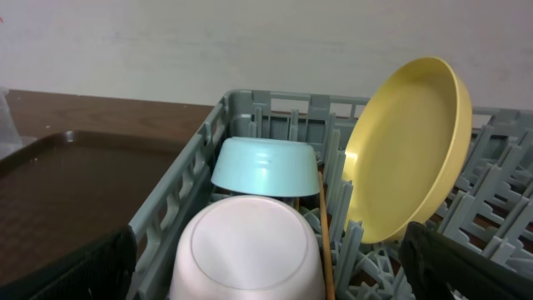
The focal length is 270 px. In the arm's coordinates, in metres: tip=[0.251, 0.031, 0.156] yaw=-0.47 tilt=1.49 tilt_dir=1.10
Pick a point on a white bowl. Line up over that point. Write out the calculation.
White bowl: at (249, 250)
Where the gripper would land: below the picture
Gap right in the picture ≈ -0.009 m
Gap up in the picture ≈ 0.058 m
Picture right, in the arm's axes = (cos(yaw), sin(yaw)) = (cos(-0.47), sin(-0.47)) = (0.892, -0.453)
Picture up, in the arm's axes = (-sin(yaw), cos(yaw)) = (0.453, 0.892)
Move = gap right * picture right + gap up * picture up = -0.009 * (0.892, -0.453) + 0.058 * (0.453, 0.892) = (0.018, 0.056) m
New position = tip + move = (0.251, 0.031) + (0.018, 0.056) = (0.269, 0.087) m
Distance to move = sqrt(0.018^2 + 0.056^2) = 0.059 m
Lined up before the move (within 0.02 m)? 0.059 >= 0.02, so no
